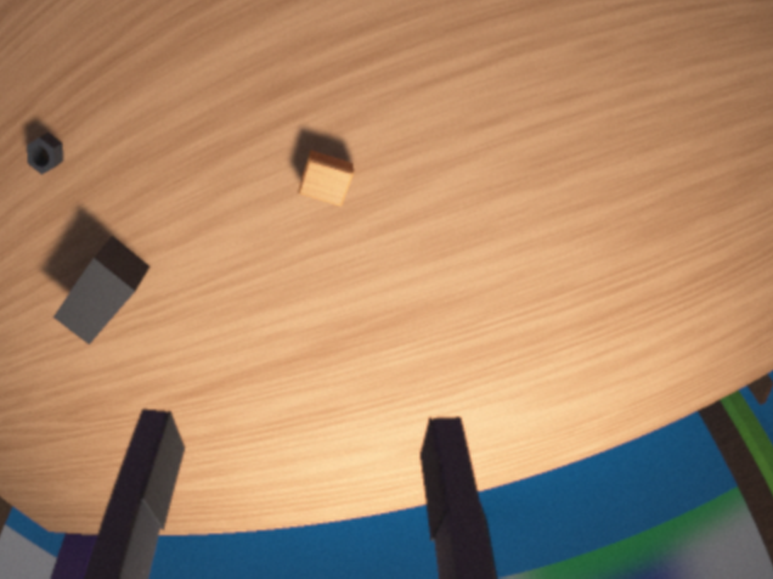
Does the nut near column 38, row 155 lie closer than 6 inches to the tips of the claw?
no
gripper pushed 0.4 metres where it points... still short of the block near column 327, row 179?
no
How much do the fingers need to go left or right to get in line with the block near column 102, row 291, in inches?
left by 6.5 inches
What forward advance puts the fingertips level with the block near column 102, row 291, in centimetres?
17.5 centimetres
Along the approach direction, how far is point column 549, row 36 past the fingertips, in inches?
8.0 inches
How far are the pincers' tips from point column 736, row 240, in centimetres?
44.6 centimetres
